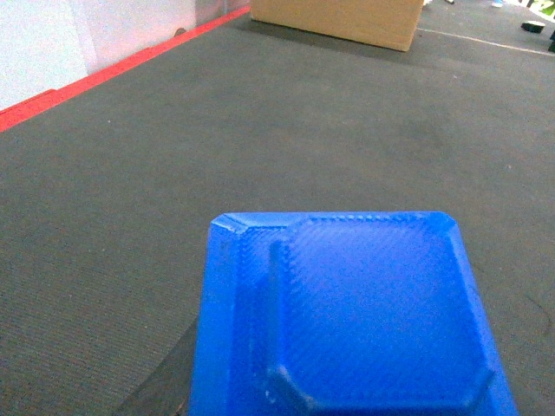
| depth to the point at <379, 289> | 0.063 m. |
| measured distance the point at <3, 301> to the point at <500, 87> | 0.983 m. |
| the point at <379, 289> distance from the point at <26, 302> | 0.296 m. |
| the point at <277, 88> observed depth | 0.644 m. |
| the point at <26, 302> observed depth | 0.262 m. |
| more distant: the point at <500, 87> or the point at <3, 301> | The point at <500, 87>. |
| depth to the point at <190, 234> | 0.335 m. |
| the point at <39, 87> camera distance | 0.528 m. |
